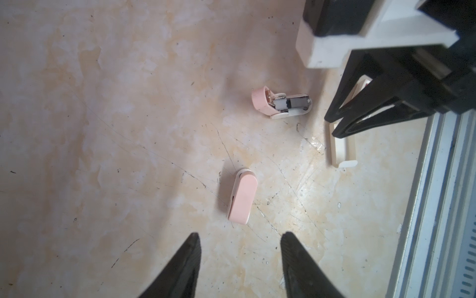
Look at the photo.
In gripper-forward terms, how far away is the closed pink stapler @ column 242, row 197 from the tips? Roughly 4 inches.
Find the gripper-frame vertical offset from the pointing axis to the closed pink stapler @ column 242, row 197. Down by 2 inches.
